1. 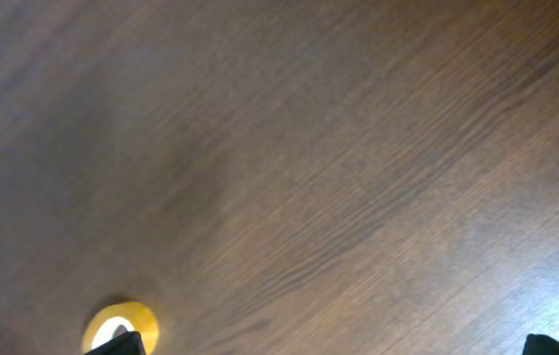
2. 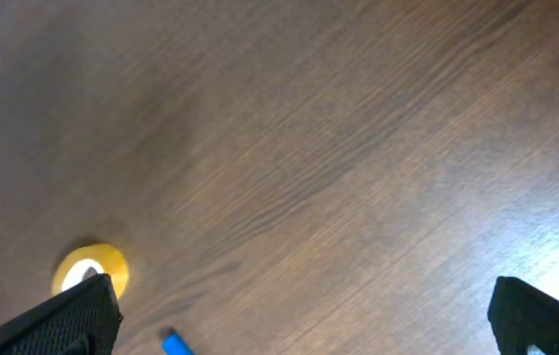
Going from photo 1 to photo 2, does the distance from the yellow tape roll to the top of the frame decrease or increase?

decrease

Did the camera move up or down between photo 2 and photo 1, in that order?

up

